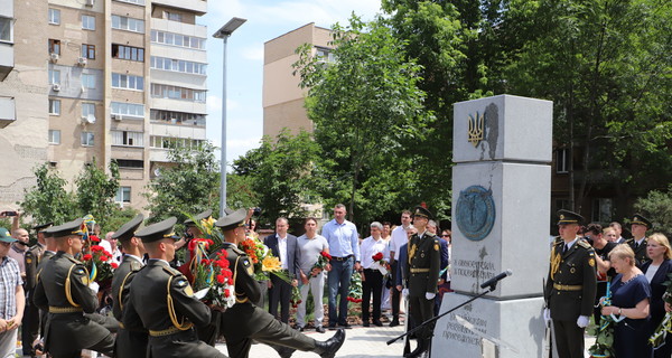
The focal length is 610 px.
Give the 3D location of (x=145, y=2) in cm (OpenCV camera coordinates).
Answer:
(-1518, -1402, 4834)

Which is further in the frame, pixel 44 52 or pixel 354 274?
pixel 44 52

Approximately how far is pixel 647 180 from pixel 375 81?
23267mm

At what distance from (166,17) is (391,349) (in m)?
48.7

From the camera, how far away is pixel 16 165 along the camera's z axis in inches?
1368

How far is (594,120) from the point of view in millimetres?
28250

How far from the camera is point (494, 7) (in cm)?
2550

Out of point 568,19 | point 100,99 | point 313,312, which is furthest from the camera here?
point 100,99

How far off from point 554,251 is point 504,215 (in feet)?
3.11

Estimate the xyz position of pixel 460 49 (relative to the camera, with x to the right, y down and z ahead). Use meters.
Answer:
(5.23, -5.42, 25.47)

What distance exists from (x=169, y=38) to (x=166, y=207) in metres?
35.9

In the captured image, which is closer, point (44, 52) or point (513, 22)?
point (513, 22)

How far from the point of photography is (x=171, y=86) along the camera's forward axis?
53344 mm

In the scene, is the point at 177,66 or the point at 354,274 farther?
the point at 177,66

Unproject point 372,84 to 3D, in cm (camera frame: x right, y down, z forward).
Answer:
(94, -244, 1568)

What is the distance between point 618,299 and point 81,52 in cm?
4467

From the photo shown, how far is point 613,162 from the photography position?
3338cm

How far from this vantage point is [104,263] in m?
8.30

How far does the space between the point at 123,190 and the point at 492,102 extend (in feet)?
146

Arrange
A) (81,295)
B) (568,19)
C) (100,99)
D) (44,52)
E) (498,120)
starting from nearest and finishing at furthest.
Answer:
(81,295) → (498,120) → (568,19) → (44,52) → (100,99)

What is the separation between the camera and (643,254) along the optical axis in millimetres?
10234

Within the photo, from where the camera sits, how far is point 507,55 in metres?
25.7

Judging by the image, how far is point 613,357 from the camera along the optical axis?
748cm
